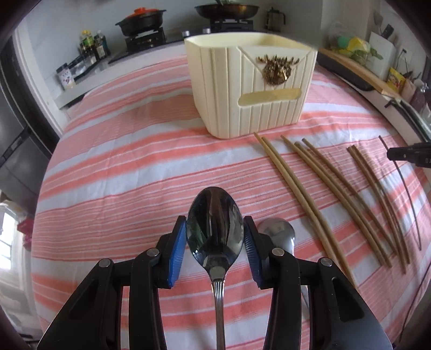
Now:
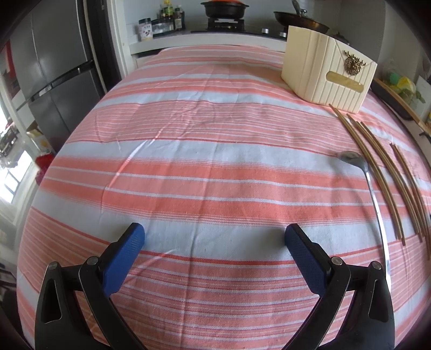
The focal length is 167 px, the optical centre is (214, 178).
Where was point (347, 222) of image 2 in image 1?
[261, 314]
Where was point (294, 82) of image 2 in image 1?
[204, 118]
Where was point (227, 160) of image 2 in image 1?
hidden
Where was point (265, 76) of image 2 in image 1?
[174, 114]
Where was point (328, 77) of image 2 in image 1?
[243, 102]
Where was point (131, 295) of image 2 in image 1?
out of view
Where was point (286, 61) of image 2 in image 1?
[193, 87]
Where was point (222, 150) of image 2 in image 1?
hidden
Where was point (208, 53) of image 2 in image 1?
[122, 91]
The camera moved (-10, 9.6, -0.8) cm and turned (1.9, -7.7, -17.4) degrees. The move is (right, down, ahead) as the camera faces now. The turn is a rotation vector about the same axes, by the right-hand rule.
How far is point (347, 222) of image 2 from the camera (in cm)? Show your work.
Match in image 1: (261, 314)
Lens distortion: too large to triangulate
Estimated depth ~ 10.8 cm
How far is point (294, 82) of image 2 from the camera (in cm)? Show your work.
Match in image 1: (204, 118)
Lens distortion: too large to triangulate
Estimated depth ~ 23.5 cm
